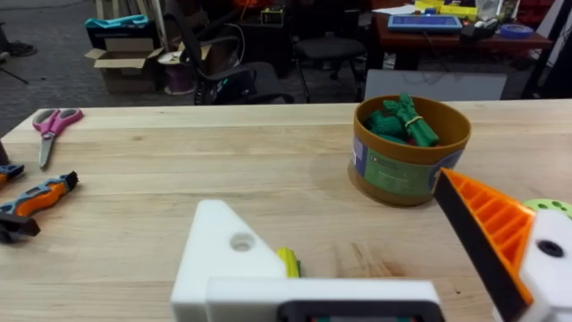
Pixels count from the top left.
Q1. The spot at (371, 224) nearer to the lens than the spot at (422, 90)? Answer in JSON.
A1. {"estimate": true}

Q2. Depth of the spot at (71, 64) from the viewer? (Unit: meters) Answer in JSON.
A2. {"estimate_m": 3.31}

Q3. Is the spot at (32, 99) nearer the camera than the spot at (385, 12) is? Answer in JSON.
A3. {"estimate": false}

